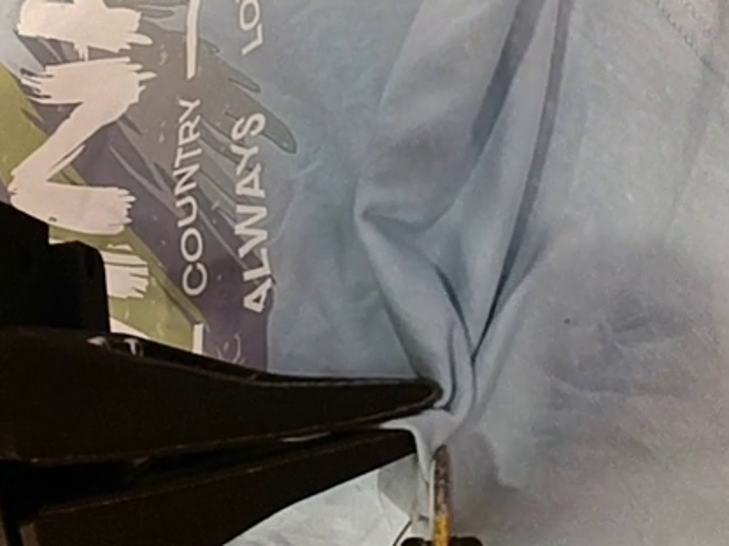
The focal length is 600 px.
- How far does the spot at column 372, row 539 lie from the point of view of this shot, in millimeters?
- 171 mm.
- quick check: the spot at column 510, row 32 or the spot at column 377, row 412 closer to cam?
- The spot at column 377, row 412.
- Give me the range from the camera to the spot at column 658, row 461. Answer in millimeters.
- 135 mm.
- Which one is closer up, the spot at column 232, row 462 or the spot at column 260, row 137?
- The spot at column 232, row 462.
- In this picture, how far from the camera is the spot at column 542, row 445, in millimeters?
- 149 mm.
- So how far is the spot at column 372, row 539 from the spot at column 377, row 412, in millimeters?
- 82 mm.
